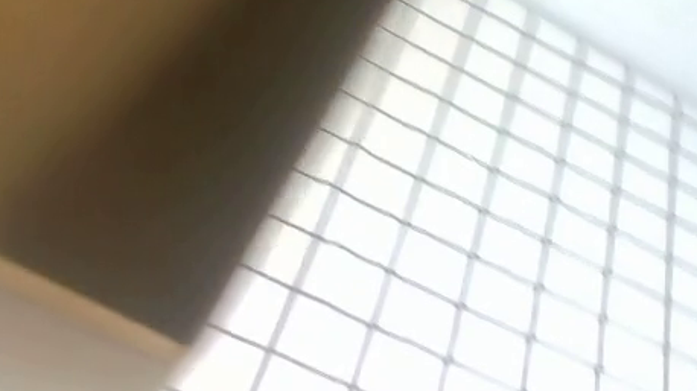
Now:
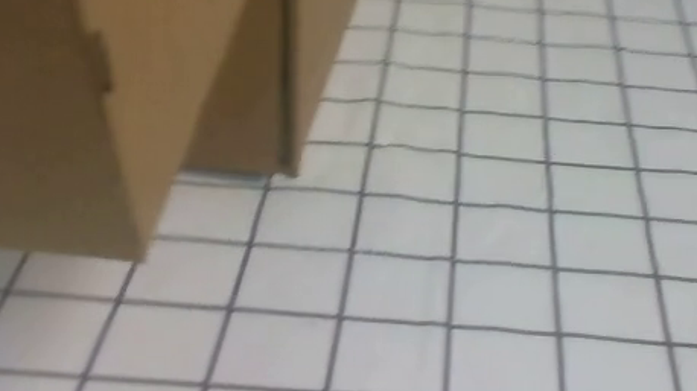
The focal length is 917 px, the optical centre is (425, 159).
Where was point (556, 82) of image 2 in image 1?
[494, 217]
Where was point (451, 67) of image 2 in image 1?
[410, 167]
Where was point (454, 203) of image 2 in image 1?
[371, 325]
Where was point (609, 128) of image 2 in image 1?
[522, 284]
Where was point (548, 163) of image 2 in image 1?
[461, 306]
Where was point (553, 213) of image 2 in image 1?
[449, 363]
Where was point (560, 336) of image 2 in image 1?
out of view
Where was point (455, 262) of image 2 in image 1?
out of view
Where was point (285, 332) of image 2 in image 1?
out of view
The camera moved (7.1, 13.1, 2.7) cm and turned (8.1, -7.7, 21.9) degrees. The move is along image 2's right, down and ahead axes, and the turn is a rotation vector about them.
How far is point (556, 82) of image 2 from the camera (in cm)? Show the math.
Same point in image 1: (494, 217)
Lens distortion: small
Without the rotation = (494, 217) rotated by (-8.1, 7.7, -21.9) degrees = (662, 293)
Disparity in y = 293 - 82 = 211 px
Pixels from centre = 293 - 159 = 134 px
Depth = (focal length × move down - pixels from centre × move ahead) / disparity = (917 × 13.1 - 134 × 2.7) / 211 = (12012.7 - 361.8) / 211 = 11650.9 / 211 = 55.2 cm
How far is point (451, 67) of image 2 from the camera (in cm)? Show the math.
Same point in image 1: (410, 167)
Lens distortion: small
Without the rotation = (410, 167) rotated by (-8.1, 7.7, -21.9) degrees = (560, 277)
Disparity in y = 277 - 67 = 210 px
Pixels from centre = 277 - 159 = 118 px
Depth = (focal length × move down - pixels from centre × move ahead) / disparity = (917 × 13.1 - 118 × 2.7) / 210 = (12012.7 - 318.6) / 210 = 11694.1 / 210 = 55.7 cm
